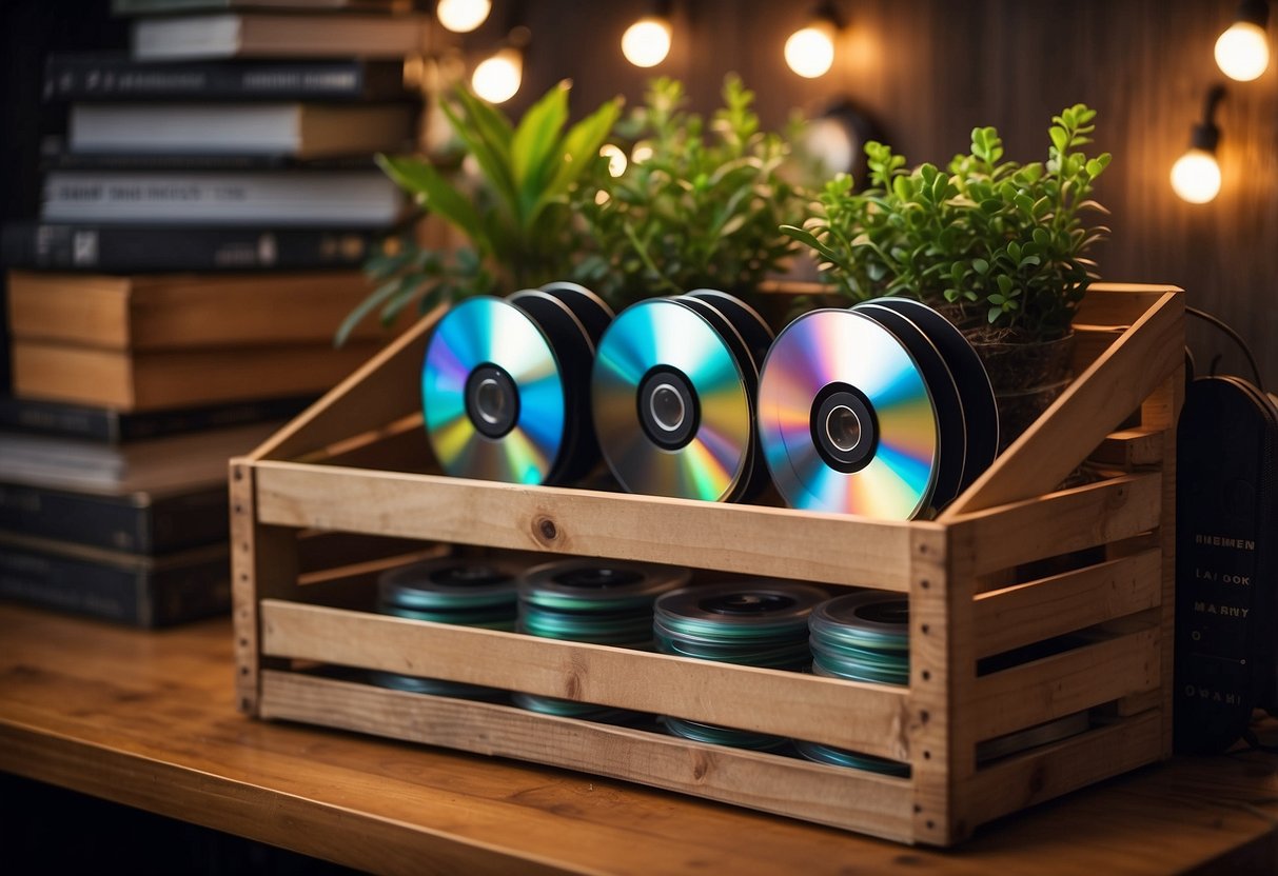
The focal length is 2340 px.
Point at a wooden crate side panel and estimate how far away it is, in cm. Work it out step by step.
Position in the image: (588, 523)
Opposite edges: (261, 488), (905, 554)
Apparent span = √((905 - 261)² + (554 - 488)²) = 647 px
Real span ≈ 34.4 cm
Depth = focal length · real span / apparent span = 2340 · 34.4 / 647 = 124.4 cm
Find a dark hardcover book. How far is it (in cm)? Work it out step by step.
Position in the image: (223, 79)
Opposite edges: (45, 77), (413, 82)
Apparent span = √((413 - 45)² + (82 - 77)²) = 368 px
Real span ≈ 26.1 cm
Depth = focal length · real span / apparent span = 2340 · 26.1 / 368 = 166.0 cm
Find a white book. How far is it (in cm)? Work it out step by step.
Position in the image: (225, 198)
Opposite edges: (43, 196), (404, 198)
Apparent span = √((404 - 43)² + (198 - 196)²) = 361 px
Real span ≈ 25.9 cm
Depth = focal length · real span / apparent span = 2340 · 25.9 / 361 = 167.9 cm
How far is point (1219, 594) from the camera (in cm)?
126.7
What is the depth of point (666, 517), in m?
1.217
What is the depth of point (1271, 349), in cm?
137.8
